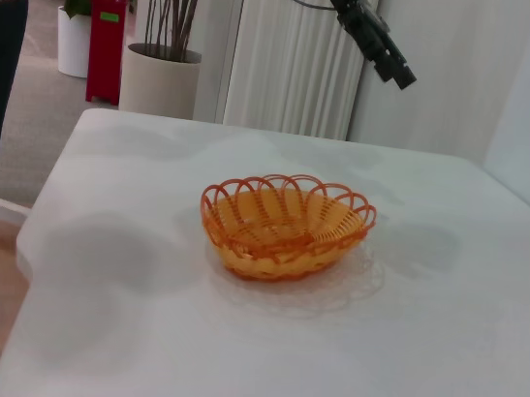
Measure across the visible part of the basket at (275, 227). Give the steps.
True size ≈ 14.5 cm
Edges: (204, 228), (371, 228)
Size in the image = 371 - 204 = 167 px
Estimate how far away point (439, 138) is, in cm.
138.7
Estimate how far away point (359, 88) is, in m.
1.943
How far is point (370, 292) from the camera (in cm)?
50.7
